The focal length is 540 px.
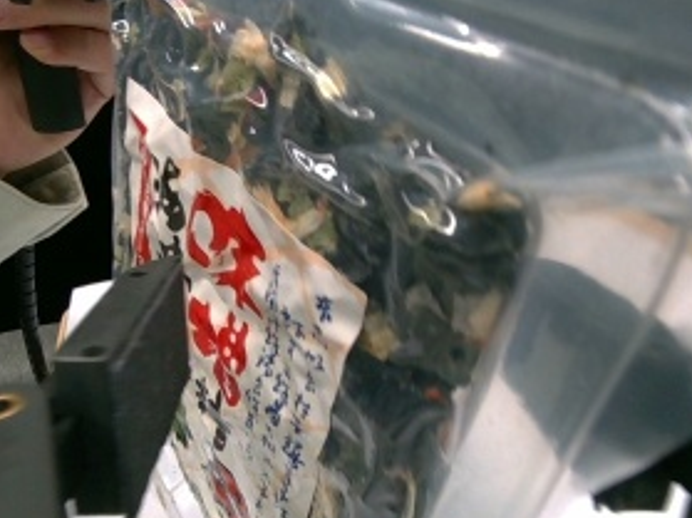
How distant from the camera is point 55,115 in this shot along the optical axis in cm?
22.9

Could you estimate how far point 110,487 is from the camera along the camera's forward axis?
7.9cm

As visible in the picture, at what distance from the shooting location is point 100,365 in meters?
0.076

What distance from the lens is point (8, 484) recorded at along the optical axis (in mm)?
60

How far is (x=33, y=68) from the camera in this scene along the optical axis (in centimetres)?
21.9

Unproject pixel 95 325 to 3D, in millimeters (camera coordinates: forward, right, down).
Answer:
(85, -41, 11)

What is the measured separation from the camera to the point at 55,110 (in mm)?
229

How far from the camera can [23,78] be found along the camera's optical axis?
223mm

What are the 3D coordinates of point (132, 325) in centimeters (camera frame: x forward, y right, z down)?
(8.5, -3.5, 1.1)

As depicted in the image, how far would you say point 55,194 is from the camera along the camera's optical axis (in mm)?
297

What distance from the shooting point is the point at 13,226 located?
281 mm
